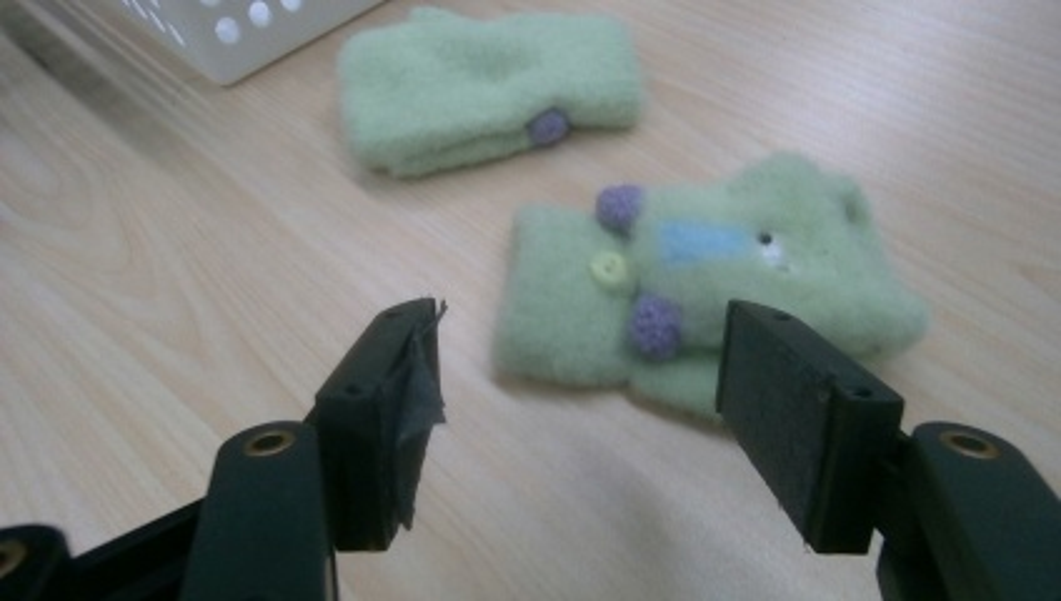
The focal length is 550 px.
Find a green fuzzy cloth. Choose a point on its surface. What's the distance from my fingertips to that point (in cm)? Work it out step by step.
Where the fingertips would meet: pixel (572, 332), depth ≈ 11.2 cm
Green fuzzy cloth: pixel (459, 83), depth ≈ 20.0 cm
Forward = object depth − fingertip depth = 20.0 − 11.2 = 8.8 cm
Right of the fingertips ≈ -3.5 cm
Down from the fingertips ≈ -8.6 cm
Total distance = √(forward² + right² + down²) = √(8.8² + (-3.5)² + (-8.6)²) = 12.8 cm
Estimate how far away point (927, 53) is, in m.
0.232
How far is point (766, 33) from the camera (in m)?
0.242
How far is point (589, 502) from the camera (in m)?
0.138
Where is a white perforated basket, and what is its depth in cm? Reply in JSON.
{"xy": [231, 36], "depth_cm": 21.6}
